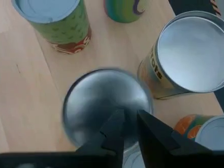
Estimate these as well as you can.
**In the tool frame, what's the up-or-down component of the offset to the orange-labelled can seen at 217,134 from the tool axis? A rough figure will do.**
down: 46 mm

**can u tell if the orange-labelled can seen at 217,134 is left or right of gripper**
right

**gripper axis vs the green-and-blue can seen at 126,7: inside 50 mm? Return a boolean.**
false

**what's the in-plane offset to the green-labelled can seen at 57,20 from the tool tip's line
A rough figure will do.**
left: 62 mm, then up: 63 mm

